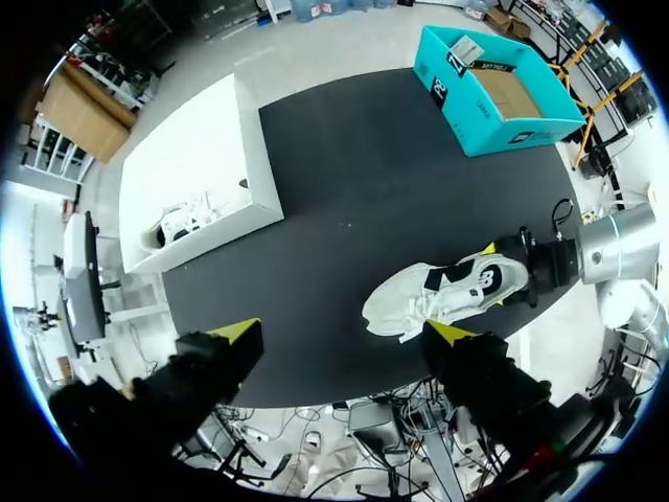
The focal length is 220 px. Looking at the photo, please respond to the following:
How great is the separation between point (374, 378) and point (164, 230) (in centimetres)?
51.9

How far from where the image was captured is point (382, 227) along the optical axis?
398mm

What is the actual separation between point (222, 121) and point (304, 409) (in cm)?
153.8

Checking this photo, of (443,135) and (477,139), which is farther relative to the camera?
(443,135)

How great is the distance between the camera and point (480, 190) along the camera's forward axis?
385 mm

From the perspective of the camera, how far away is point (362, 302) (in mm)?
393

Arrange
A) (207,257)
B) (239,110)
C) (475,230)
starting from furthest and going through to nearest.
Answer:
(207,257), (475,230), (239,110)

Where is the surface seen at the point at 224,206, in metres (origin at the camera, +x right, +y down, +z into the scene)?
(-0.217, -0.069, 0.361)

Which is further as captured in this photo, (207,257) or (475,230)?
(207,257)

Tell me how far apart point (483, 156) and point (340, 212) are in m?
0.347

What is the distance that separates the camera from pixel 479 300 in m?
0.293

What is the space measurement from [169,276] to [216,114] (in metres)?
0.409

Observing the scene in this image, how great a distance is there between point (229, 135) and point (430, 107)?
44.9 centimetres

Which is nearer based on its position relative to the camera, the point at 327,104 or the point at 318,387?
the point at 318,387

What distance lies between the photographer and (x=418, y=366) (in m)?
0.375

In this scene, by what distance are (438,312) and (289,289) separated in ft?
0.885

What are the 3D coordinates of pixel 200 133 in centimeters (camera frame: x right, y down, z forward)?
(-30.9, -24.1, 36.2)

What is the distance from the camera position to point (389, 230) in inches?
15.61

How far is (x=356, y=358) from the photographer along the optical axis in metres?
0.387

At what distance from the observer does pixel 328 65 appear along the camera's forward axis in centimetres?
122.7

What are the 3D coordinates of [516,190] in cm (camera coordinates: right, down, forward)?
(40.1, -12.2, 37.6)

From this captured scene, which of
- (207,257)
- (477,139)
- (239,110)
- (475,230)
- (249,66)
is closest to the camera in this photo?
(239,110)

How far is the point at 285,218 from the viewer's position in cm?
41.6
